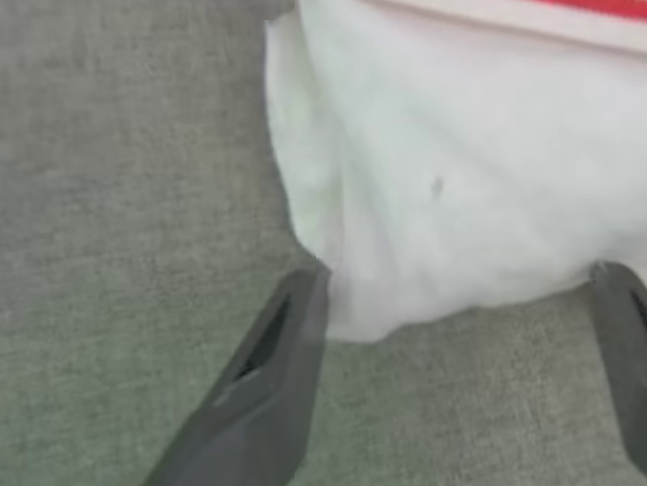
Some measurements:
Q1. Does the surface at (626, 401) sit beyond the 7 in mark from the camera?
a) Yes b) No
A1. b)

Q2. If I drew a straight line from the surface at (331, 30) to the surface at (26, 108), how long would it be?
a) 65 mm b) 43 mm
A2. a)

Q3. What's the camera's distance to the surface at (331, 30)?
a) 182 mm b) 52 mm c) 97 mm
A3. c)

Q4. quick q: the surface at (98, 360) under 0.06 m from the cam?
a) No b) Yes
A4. a)

